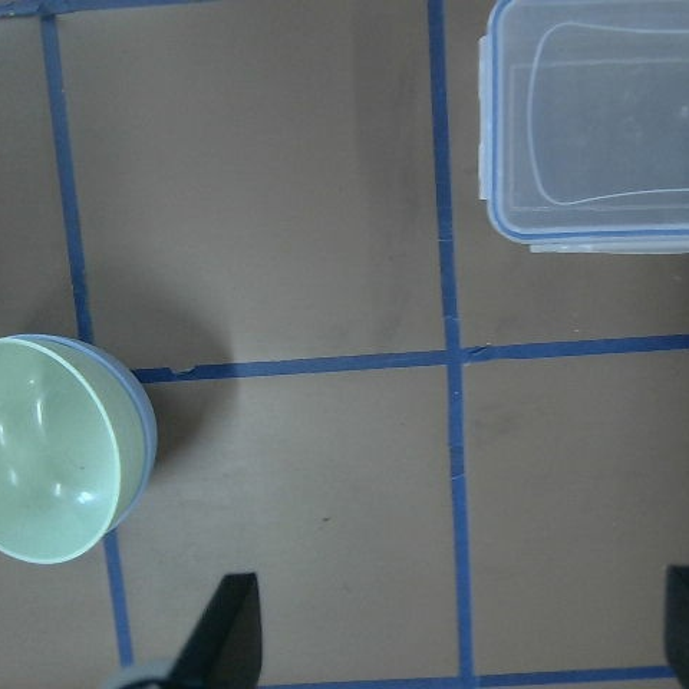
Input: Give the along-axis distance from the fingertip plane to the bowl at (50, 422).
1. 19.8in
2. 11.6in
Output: 2. 11.6in
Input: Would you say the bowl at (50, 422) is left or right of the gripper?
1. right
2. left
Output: 2. left
